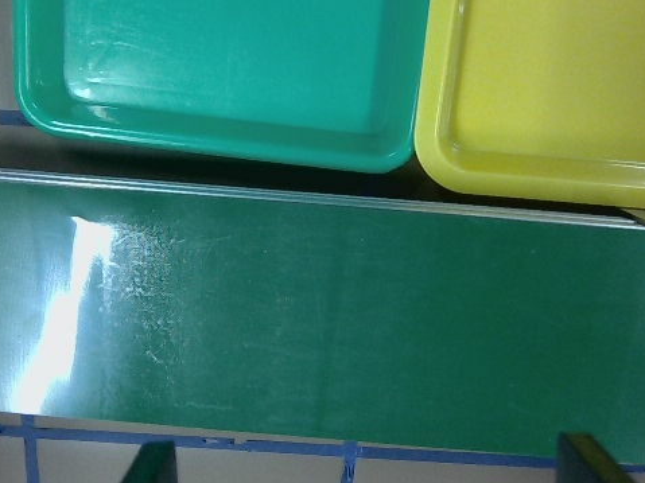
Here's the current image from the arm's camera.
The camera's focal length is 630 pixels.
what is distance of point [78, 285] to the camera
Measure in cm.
around 36.4 cm
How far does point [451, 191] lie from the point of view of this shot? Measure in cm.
around 40.8 cm
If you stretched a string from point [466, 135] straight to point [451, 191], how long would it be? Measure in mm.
around 37 mm
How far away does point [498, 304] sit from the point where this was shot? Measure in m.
around 0.362 m
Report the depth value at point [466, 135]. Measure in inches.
around 15.8 in
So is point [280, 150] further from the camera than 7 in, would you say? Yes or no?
yes
